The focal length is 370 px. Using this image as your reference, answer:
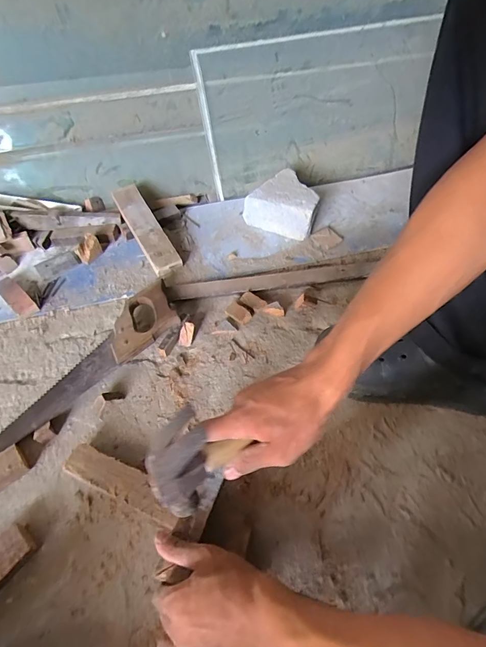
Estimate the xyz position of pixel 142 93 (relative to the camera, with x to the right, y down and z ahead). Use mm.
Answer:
(-205, -466, 721)

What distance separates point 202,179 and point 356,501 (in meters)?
0.67

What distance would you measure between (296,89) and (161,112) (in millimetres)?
293

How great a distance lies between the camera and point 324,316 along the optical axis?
2.038 feet

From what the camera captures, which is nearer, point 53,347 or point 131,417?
point 131,417

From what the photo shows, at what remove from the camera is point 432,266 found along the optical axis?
30.1 centimetres

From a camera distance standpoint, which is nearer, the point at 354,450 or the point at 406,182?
the point at 354,450

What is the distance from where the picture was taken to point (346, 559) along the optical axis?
414 millimetres

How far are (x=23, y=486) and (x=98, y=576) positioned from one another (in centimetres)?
14.9

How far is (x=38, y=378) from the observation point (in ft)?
1.82

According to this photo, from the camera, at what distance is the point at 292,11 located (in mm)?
732

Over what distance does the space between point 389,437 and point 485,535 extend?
0.14 meters

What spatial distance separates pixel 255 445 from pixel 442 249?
9.09 inches

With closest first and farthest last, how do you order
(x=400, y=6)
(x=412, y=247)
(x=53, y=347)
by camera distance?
(x=412, y=247), (x=53, y=347), (x=400, y=6)

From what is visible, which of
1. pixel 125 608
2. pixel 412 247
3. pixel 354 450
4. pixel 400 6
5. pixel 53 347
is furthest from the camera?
pixel 400 6

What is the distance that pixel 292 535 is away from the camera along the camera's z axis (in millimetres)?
428

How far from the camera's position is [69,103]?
27.54 inches

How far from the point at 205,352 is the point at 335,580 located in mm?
333

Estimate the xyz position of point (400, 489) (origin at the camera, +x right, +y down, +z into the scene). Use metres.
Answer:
(0.194, 0.204, 0.459)

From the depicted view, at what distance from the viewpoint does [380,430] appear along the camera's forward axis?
0.50m

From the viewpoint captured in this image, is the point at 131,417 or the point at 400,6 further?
the point at 400,6

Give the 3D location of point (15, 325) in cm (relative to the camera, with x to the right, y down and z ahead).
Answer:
(-38.4, 0.2, 60.9)

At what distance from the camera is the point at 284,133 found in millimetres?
793
